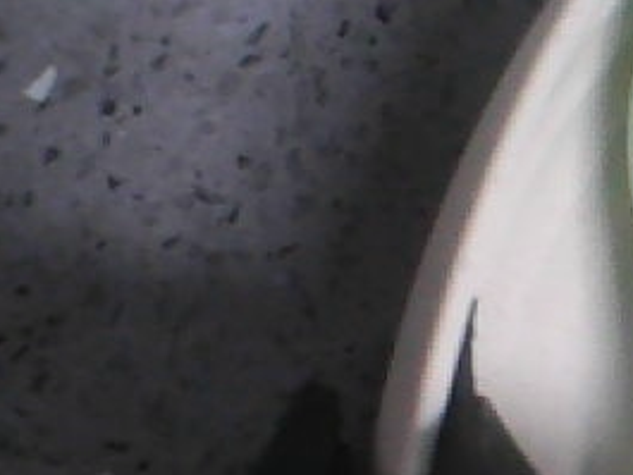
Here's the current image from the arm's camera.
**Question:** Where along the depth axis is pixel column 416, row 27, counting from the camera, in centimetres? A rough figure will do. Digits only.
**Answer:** 16

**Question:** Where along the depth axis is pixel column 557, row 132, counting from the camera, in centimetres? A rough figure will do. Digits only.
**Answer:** 15

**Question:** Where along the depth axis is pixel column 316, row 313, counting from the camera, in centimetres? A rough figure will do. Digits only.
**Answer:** 15

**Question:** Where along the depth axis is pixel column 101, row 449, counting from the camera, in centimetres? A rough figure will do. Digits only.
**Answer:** 13

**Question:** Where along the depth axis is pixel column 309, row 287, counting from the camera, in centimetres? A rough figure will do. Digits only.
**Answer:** 15

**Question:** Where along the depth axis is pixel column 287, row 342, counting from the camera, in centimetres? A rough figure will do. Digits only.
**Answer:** 15

